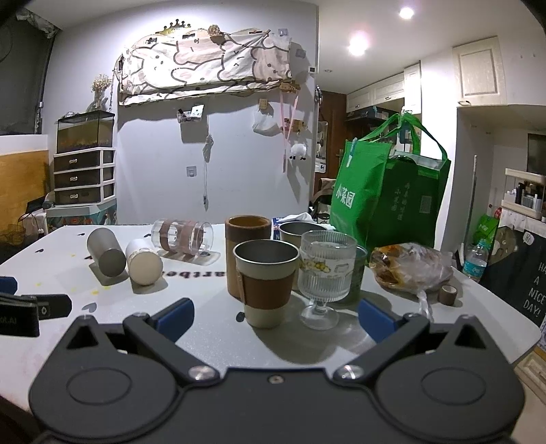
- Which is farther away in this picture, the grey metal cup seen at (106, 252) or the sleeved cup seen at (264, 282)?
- The grey metal cup is the more distant one.
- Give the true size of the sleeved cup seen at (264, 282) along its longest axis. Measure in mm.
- 120 millimetres.
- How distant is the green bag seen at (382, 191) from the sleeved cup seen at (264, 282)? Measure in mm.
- roughly 330 millimetres
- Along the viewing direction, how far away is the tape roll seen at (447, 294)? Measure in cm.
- Estimated at 37.1 centimetres.
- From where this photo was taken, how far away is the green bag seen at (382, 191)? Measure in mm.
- Roughly 484 millimetres from the viewpoint.
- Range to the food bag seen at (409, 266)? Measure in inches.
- Somewhere near 16.3 inches.
